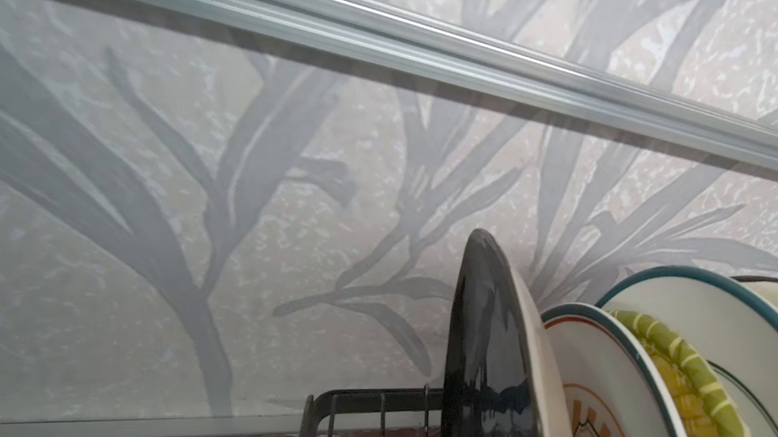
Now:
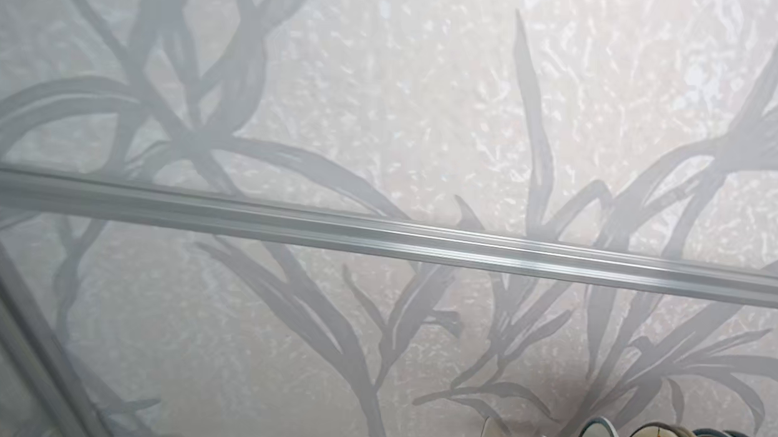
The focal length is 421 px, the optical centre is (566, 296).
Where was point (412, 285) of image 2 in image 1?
[259, 107]
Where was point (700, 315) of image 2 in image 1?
[676, 184]
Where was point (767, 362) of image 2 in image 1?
[731, 246]
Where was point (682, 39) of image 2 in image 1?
out of view
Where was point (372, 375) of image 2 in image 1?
[195, 270]
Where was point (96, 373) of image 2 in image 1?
out of view
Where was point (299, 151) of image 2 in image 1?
out of view
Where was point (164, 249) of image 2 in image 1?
out of view
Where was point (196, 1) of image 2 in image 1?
out of view
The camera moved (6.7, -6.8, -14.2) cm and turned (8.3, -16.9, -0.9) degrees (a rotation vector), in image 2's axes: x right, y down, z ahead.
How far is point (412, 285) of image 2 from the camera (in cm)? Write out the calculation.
Match in image 1: (259, 107)
Lens distortion: small, but non-square pixels can throw off triangulation
Depth by eye ~ 50.9 cm
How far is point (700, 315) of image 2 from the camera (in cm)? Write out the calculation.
Match in image 1: (676, 184)
Lens distortion: small
Without the rotation = (676, 184) rotated by (-8.3, 16.9, 0.9) degrees = (820, 240)
Parallax in x = 820 - 700 = 120 px
Pixels from centre = 820 - 566 = 254 px
Depth = (focal length * move right - pixels from centre * move ahead) / parallax = (421 * 6.7 - 254 * (-14.2)) / 120 = (2820.7 - (-3606.8)) / 120 = 6427.5 / 120 = 53.6 cm
